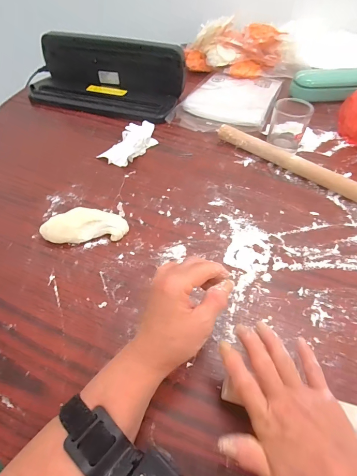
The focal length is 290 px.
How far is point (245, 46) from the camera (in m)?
0.696
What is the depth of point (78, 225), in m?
0.389
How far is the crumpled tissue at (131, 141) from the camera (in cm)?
54.0
